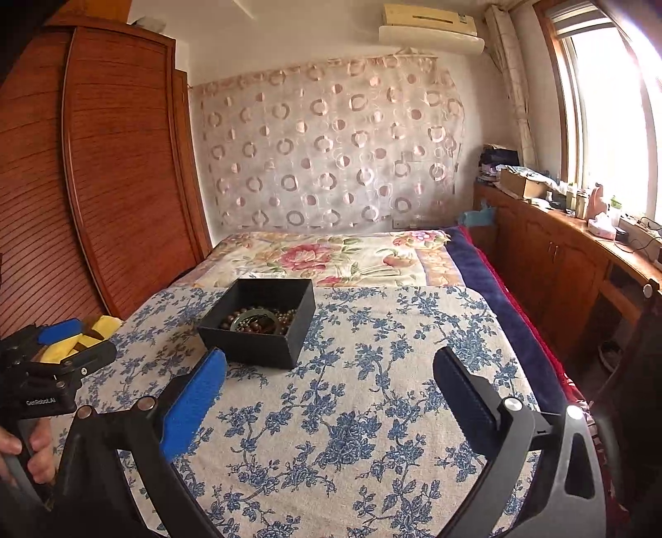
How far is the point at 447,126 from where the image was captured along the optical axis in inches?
65.03

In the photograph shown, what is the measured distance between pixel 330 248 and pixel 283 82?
1.54 meters

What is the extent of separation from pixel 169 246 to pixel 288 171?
1.25m

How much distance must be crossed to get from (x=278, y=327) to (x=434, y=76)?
88.65 inches

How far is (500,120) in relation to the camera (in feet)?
4.98

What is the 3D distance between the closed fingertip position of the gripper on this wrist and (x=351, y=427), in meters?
0.14

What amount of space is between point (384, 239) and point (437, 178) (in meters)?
0.99

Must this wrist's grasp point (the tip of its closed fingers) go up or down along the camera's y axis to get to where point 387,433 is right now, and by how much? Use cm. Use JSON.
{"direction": "down", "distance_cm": 11.3}

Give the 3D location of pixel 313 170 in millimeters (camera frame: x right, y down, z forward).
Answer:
(-138, -912, 1991)

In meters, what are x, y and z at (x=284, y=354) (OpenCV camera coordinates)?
(-0.053, 0.086, 0.284)

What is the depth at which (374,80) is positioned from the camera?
61.23 inches

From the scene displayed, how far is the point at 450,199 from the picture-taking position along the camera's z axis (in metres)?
1.93

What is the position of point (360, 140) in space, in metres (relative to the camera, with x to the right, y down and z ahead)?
(0.247, -1.119, 1.833)

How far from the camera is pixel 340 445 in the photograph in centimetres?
20.4

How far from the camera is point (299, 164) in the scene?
1975 mm

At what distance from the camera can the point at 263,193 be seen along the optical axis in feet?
6.96

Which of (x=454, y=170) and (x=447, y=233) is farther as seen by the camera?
(x=454, y=170)

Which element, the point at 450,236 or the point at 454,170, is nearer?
the point at 450,236

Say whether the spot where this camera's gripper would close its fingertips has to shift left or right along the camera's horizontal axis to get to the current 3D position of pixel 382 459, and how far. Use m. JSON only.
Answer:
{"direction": "right", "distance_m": 0.047}

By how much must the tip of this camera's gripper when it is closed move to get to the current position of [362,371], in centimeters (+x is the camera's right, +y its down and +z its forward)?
(3.8, 7.2, 15.6)

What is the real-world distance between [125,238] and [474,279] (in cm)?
149.8

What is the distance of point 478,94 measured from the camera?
1.45 m

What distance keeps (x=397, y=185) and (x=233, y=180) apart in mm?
1452

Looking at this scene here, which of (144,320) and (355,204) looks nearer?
(144,320)

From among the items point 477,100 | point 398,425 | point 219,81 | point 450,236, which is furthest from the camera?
point 219,81

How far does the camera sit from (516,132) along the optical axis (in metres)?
1.37

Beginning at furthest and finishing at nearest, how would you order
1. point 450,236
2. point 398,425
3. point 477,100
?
point 477,100
point 450,236
point 398,425
